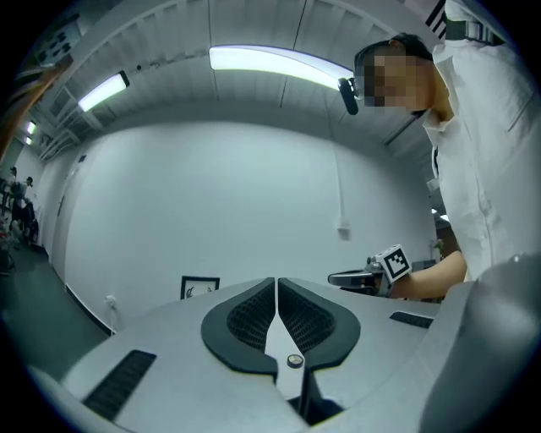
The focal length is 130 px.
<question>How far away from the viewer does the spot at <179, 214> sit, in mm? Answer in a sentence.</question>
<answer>Looking through the camera, the spot at <179, 214> is about 752 mm away.</answer>
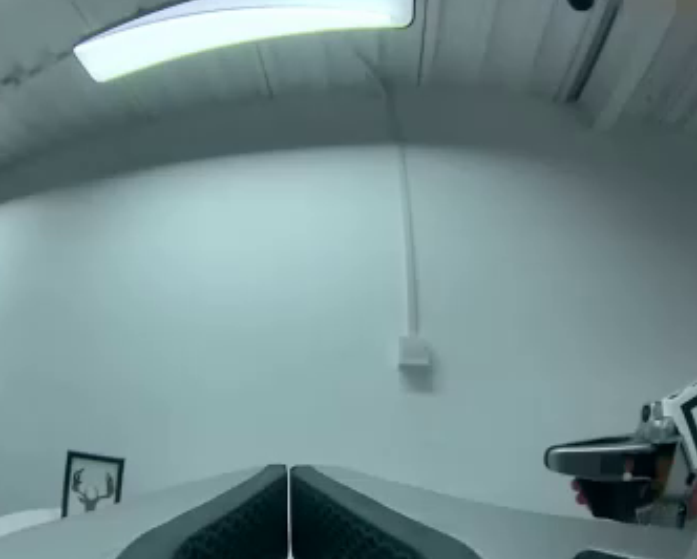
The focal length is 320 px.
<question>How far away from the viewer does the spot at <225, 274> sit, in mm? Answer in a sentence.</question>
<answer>Looking through the camera, the spot at <225, 274> is about 1081 mm away.</answer>
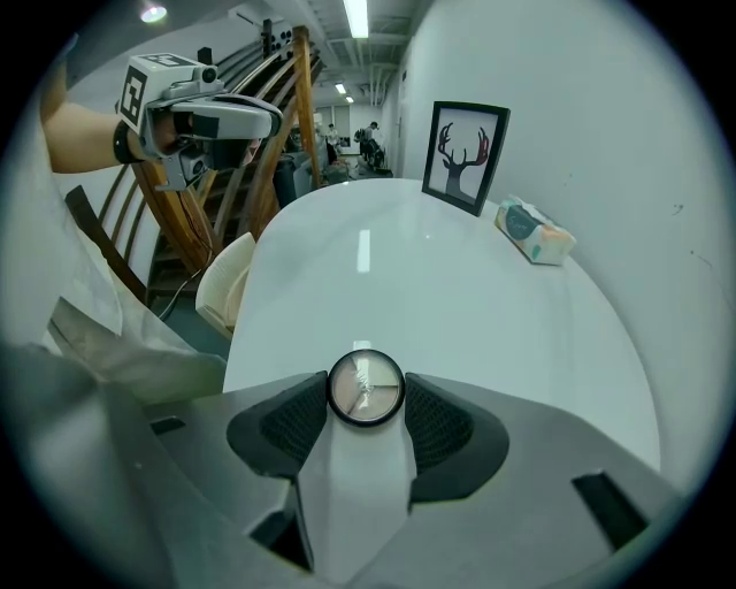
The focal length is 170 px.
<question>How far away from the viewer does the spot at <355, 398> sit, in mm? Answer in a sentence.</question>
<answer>Looking through the camera, the spot at <355, 398> is about 96 mm away.</answer>
